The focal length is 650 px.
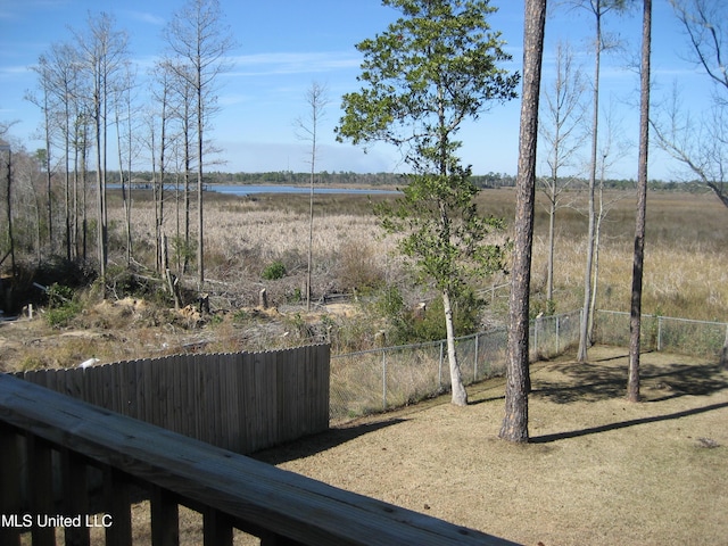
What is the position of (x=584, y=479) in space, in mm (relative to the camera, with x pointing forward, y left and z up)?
(9906, -3368, -3159)

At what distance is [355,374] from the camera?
14.5 meters

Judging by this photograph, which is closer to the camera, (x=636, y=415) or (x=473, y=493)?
(x=473, y=493)

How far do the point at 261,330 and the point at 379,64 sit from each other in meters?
8.94

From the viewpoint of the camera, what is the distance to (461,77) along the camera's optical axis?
42.6 feet

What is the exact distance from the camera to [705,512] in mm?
8836

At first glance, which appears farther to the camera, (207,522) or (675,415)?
(675,415)

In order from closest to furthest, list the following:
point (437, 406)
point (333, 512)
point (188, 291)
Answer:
point (333, 512) → point (437, 406) → point (188, 291)

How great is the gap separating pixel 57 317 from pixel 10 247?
9.30 meters

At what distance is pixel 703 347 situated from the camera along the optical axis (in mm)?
20453

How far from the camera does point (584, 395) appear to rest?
15.7 m

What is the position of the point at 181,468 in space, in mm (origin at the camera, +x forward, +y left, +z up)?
(1411, 398, -425)

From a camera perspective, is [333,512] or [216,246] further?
[216,246]

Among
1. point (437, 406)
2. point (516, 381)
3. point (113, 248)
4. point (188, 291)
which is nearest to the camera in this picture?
point (516, 381)

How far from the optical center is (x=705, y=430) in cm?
1302

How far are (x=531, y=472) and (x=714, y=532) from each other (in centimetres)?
268

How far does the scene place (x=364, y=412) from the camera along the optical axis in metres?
13.3

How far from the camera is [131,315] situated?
20.9 meters

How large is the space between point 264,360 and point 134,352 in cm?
651

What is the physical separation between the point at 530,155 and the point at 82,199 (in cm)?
3043

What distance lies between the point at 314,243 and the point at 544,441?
90.2 ft

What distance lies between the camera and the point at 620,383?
55.7 feet

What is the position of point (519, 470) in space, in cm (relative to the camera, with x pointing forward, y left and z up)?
(1018, -244, -310)
